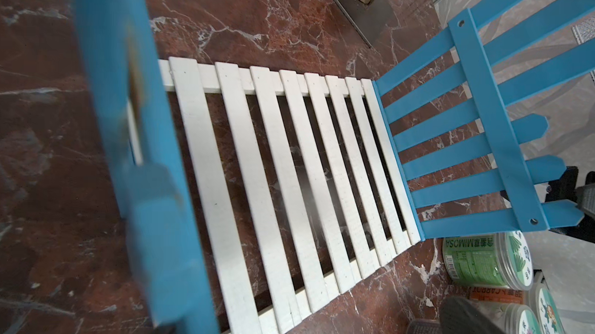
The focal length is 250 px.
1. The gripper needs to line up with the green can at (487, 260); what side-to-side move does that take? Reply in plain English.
0.213 meters right to line up with the green can at (487, 260).
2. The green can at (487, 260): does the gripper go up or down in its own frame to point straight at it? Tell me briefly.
It's down.
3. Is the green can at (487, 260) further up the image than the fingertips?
Yep.
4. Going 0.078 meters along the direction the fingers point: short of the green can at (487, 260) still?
yep
